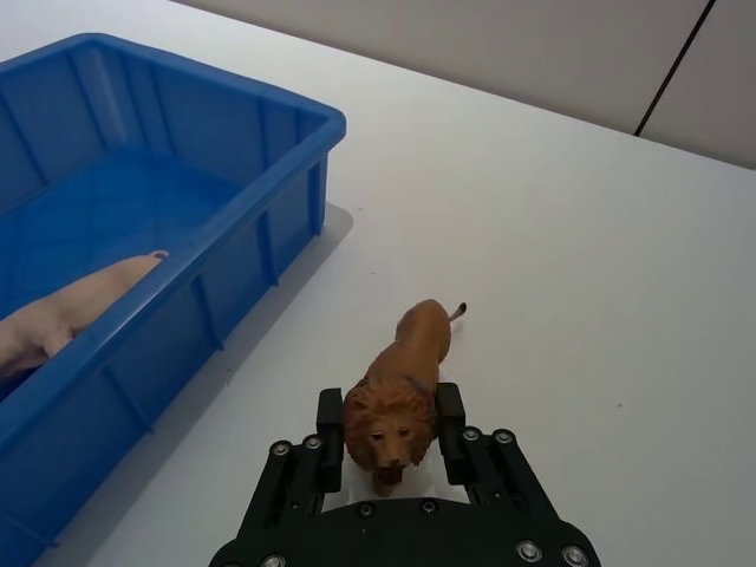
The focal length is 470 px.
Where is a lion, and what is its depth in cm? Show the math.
Location: (395, 396)
Edge pixels: (354, 385), (434, 404)
Span in the image = √((434 − 354)² + (404 − 385)²) = 82 px
True span ≈ 2.8 cm
Depth = focal length × true span / span in the image = 470 × 2.8 / 82 = 16.0 cm
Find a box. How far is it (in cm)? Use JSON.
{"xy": [214, 73], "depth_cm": 25.7}
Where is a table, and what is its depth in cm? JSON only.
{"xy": [592, 260], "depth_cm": 29.5}
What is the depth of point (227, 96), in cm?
25.8
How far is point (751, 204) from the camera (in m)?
0.358
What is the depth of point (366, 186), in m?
0.321
